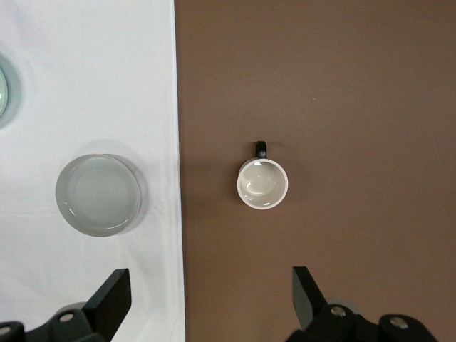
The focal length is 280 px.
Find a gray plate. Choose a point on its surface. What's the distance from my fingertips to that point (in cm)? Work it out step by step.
Where the fingertips would meet: pixel (211, 272), depth ≈ 16.4 cm
Gray plate: pixel (98, 195), depth ≈ 60.1 cm
Forward = object depth − fingertip depth = 60.1 − 16.4 = 43.7 cm
Right of the fingertips ≈ -27.7 cm
Down from the fingertips ≈ -0.8 cm
Total distance = √(forward² + right² + down²) = √(43.7² + (-27.7)² + (-0.8)²) = 51.7 cm
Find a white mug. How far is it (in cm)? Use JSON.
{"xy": [263, 184], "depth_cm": 58.7}
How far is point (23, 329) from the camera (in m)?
0.103
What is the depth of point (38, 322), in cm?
66.2
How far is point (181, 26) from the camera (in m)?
0.550
